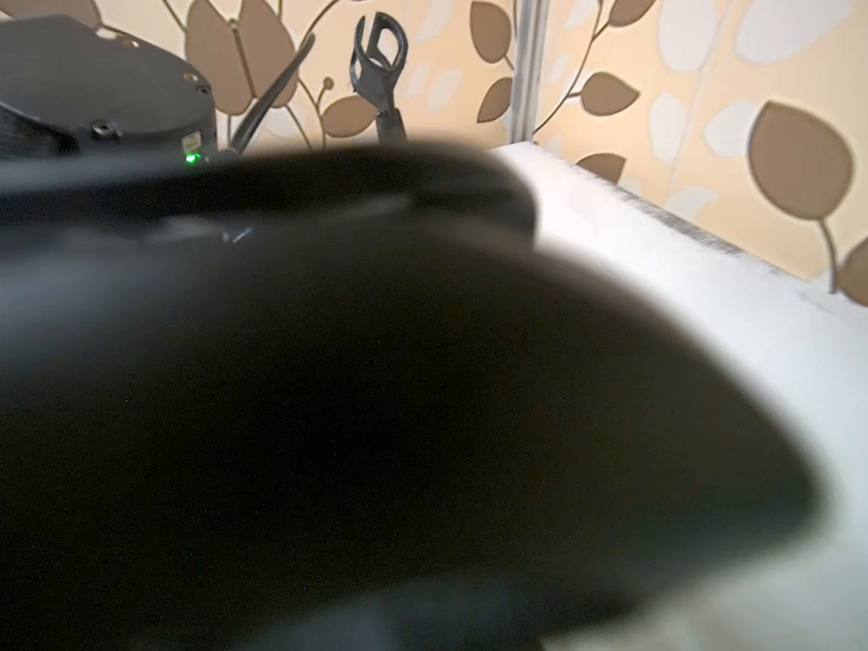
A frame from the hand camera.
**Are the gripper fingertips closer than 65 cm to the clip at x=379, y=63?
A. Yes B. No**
A.

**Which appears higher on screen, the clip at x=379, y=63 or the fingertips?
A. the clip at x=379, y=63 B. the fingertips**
A.

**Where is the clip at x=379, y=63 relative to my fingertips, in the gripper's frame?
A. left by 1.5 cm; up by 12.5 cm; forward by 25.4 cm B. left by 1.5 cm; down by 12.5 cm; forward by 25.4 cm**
A.

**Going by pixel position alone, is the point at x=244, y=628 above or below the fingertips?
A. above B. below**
B.

